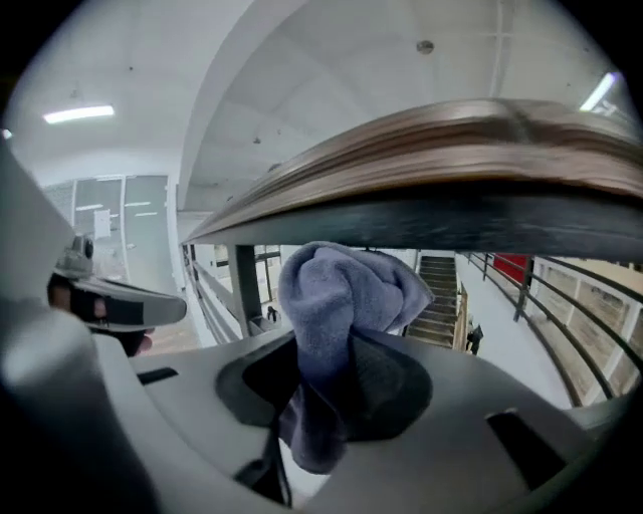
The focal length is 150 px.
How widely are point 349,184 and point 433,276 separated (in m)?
5.84

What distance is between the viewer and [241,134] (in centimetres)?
301.2

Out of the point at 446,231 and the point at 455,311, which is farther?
the point at 455,311

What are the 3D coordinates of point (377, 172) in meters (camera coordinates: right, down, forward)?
(0.081, -0.118, 0.196)

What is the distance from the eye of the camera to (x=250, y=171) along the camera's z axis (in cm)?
494.9

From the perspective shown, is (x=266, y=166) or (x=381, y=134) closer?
(x=381, y=134)

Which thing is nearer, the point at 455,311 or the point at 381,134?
the point at 381,134

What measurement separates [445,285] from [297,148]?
636.8 cm

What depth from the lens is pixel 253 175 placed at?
209.16 inches

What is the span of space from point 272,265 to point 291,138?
716.8 cm

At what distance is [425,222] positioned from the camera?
7.75 inches

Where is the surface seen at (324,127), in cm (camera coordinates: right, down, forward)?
(10.0, -332.6, 333.8)

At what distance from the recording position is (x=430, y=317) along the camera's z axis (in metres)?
3.64

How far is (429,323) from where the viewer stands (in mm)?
3530

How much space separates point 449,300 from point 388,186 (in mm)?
5323

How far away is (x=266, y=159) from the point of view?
4.41 meters

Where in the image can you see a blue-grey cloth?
[342,292]

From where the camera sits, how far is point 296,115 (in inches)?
110.23
